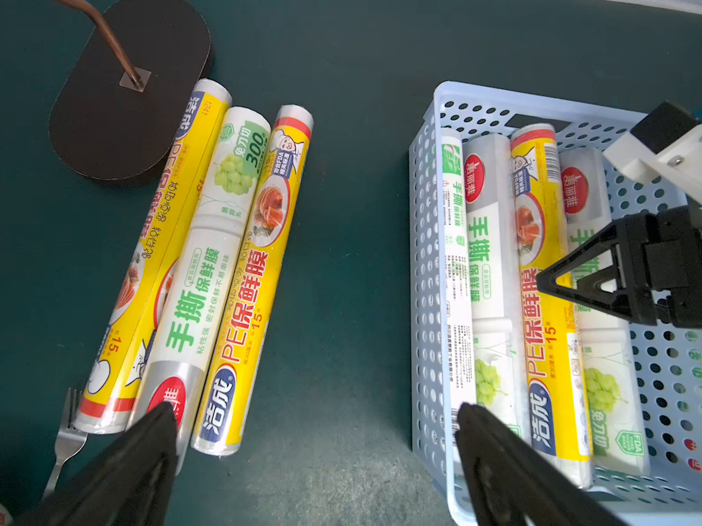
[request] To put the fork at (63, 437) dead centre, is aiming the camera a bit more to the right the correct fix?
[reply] no
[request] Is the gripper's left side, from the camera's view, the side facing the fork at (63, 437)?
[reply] yes
